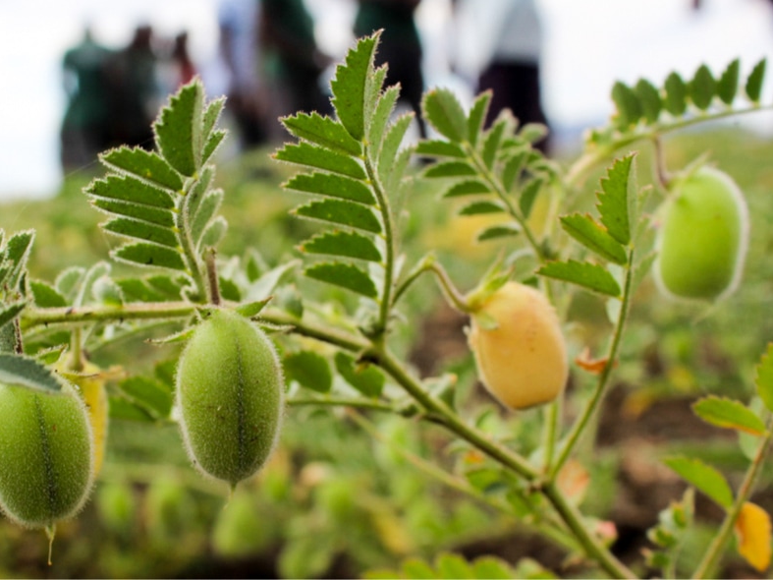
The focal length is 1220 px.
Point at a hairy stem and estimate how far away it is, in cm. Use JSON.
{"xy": [602, 376], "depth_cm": 19.3}
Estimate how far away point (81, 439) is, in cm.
15.8
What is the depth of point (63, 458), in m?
0.157
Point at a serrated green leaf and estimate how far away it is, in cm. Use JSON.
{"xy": [354, 86], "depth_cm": 15.4}
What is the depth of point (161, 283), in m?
0.184
